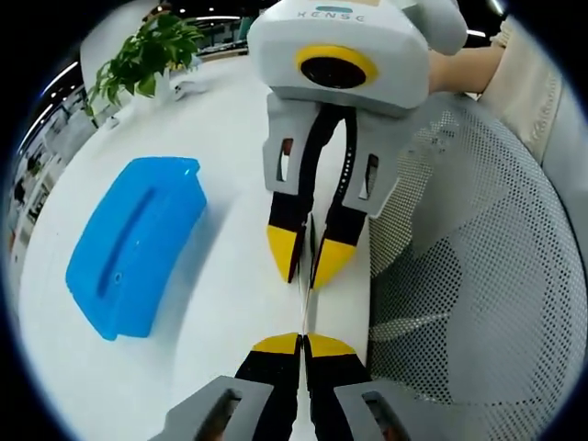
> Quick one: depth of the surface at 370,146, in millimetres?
93 millimetres
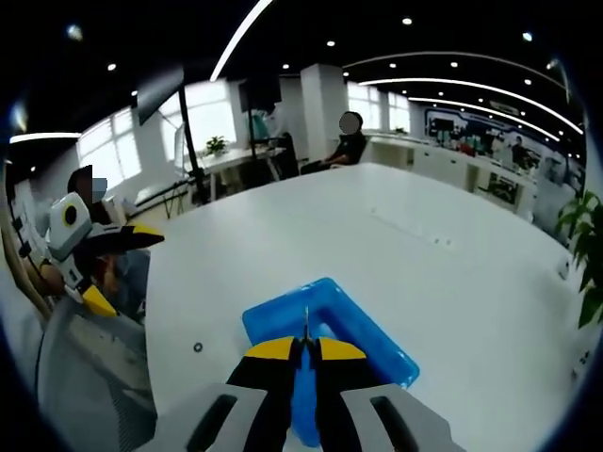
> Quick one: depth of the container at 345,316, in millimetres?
230 millimetres
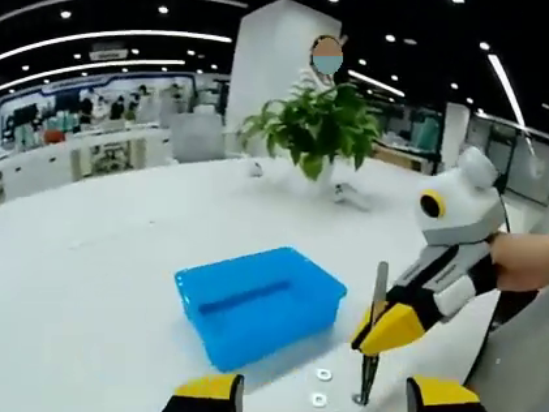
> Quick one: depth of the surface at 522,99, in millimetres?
2969 millimetres
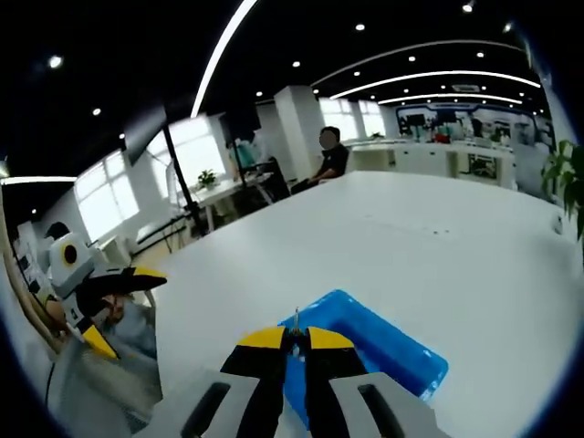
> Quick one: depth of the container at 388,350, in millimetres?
166 millimetres
